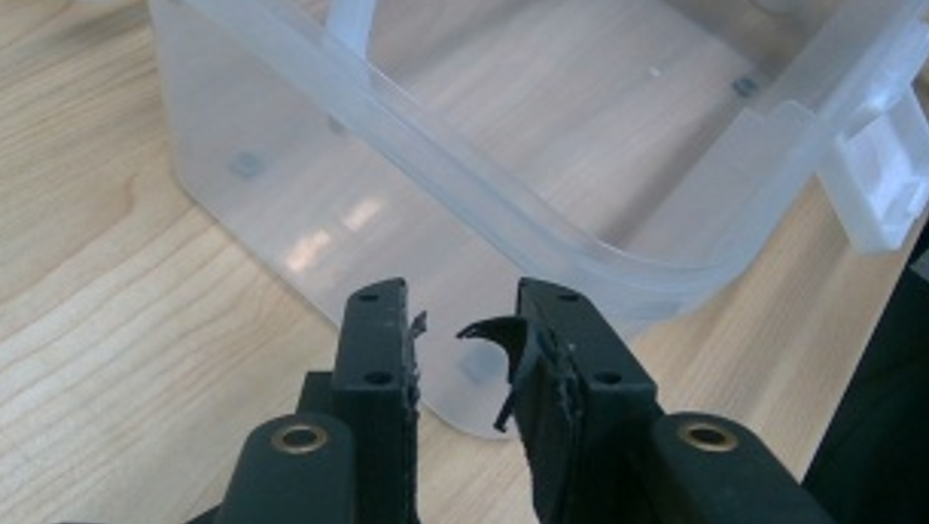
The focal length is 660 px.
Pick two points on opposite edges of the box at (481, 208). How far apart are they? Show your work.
Physical size ≈ 24.8 cm
Edges: (208, 208), (921, 208)
Apparent size = 921 - 208 = 713 px
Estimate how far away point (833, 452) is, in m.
0.334
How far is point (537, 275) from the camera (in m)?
0.140
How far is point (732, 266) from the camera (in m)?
0.143
